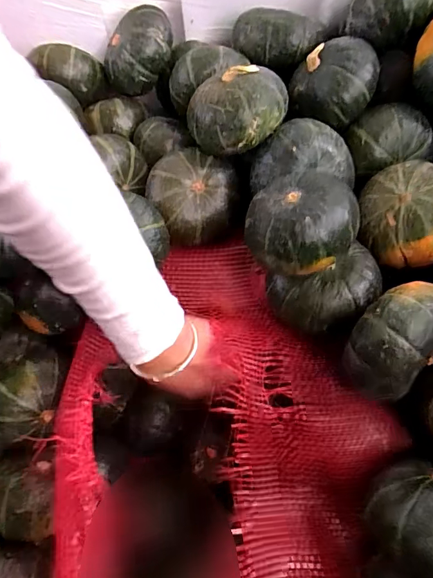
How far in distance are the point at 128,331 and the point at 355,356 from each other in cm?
17.5

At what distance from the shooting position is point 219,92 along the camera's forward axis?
387 millimetres

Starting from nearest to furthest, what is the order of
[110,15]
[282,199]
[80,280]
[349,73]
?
1. [80,280]
2. [282,199]
3. [349,73]
4. [110,15]

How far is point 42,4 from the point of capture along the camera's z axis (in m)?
0.500

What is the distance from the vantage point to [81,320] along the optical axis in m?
0.434

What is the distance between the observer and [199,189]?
42.0 cm

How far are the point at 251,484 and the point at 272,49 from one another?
0.447 m

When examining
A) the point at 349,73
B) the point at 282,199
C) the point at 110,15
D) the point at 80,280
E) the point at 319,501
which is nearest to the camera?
the point at 80,280

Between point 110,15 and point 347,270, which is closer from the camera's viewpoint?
point 347,270

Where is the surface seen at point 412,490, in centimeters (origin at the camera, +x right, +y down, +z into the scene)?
(14.2, 14.6, 30.5)

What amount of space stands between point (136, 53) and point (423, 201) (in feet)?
1.180

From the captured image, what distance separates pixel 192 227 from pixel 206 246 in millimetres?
27

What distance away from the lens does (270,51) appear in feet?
1.539

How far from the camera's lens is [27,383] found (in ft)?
1.297

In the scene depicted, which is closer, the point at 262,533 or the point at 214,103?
the point at 262,533

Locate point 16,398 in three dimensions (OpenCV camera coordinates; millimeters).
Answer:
(-184, 100, 389)

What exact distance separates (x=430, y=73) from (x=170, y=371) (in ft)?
1.173

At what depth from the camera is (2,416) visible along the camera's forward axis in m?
0.388

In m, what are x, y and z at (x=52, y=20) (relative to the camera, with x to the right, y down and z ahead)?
(-0.204, -0.333, 0.524)

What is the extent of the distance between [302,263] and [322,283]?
0.131 ft

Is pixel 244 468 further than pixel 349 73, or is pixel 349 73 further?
pixel 349 73

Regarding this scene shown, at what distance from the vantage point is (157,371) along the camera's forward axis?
356 mm

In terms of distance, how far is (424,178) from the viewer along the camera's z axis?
366 mm
